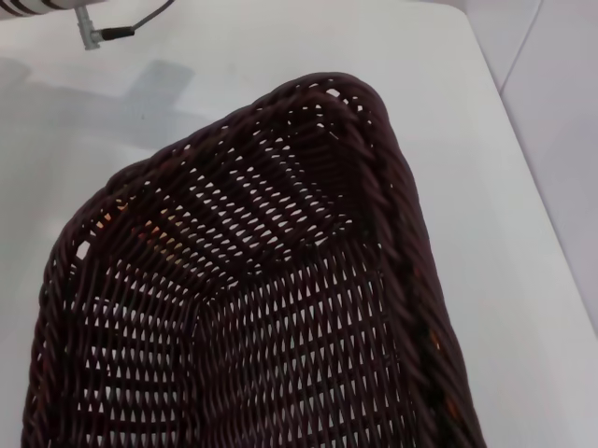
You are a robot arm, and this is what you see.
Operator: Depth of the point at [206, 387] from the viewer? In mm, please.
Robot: Maybe 365 millimeters.
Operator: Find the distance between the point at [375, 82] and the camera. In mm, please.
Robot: Somewhere near 629 millimeters.
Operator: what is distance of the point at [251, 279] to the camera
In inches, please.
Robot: 15.5 inches or so.
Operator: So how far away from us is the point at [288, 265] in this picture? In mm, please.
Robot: The camera is 386 millimeters from the point at [288, 265].
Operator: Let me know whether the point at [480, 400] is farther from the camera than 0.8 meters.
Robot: No.
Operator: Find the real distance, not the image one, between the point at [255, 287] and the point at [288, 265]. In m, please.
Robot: Around 0.028 meters.
